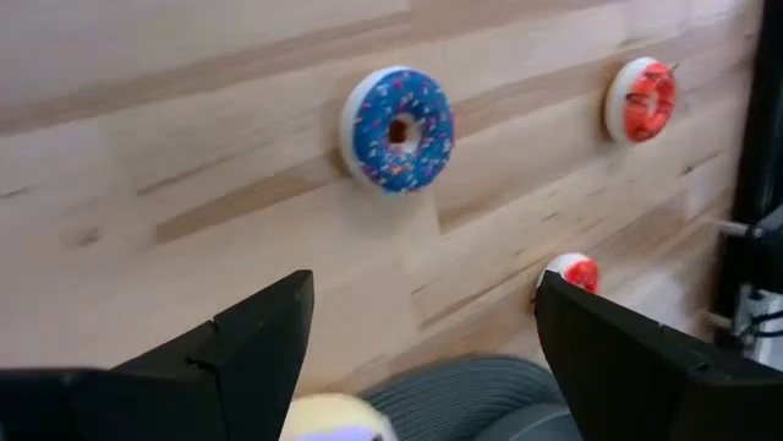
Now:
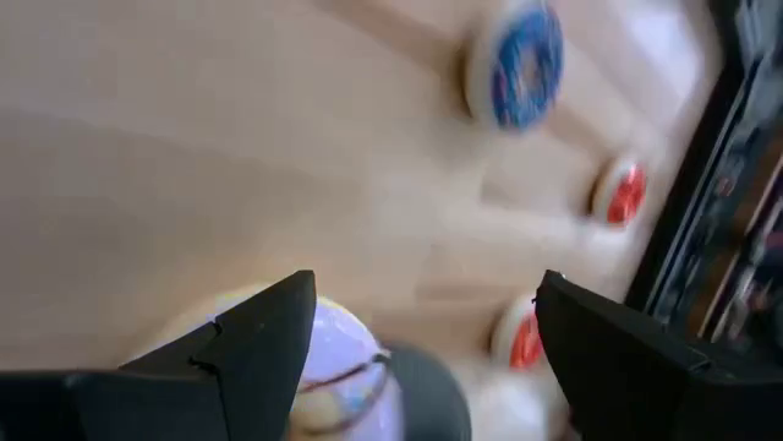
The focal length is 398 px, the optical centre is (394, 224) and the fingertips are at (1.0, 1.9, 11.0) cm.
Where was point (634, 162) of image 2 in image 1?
[646, 57]
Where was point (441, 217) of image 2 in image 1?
[406, 270]
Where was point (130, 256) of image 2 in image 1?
out of view
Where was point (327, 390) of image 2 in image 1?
out of view
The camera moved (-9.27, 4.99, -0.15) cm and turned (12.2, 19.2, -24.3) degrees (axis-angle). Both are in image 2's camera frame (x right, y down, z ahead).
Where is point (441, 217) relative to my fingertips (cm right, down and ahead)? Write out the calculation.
Same point in image 1: (406, 270)
Lens distortion: small
Without the rotation = (406, 270) rotated by (-12.2, -19.2, 24.3) degrees = (227, 334)
Disparity in x = 227 - 441 = -214 px
Pixels from centre = 227 - 394 = -167 px
Depth = (focal length · move right - pixels from centre · move ahead) / disparity = (398 · (-9.27) - (-167) · (-0.15)) / (-214) = (-3689.46 - 25.05) / (-214) = -3714.51 / (-214) = 17.4 cm
Right of the camera = (x - centre x) · depth / focal length = (441 - 394) · 17.4 / 398 = 2.1 cm
Down from the camera = (y - centre y) · depth / focal length = (217 - 224) · 17.4 / 398 = -0.3 cm
Offset = (right, down, depth) - fingertips = (2.1, -0.3, 17.4) - (1.0, 1.9, 11.0) = (1.1, -2.2, 6.4) cm
Between the fingers? no
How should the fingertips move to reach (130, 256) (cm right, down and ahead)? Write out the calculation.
Same point in image 1: out of view, so can't triangulate
Depth by eye ≈ 9.7 cm
Right of the camera = (x - centre x) · depth / focal length = (130 - 394) · 9.7 / 398 = -6.4 cm
Down from the camera = (y - centre y) · depth / focal length = (256 - 224) · 9.7 / 398 = 0.8 cm
Offset = (right, down, depth) - fingertips = (-6.4, 0.8, 9.7) - (1.0, 1.9, 11.0) = (-7.4, -1.1, -1.3) cm
Between the fingers? no
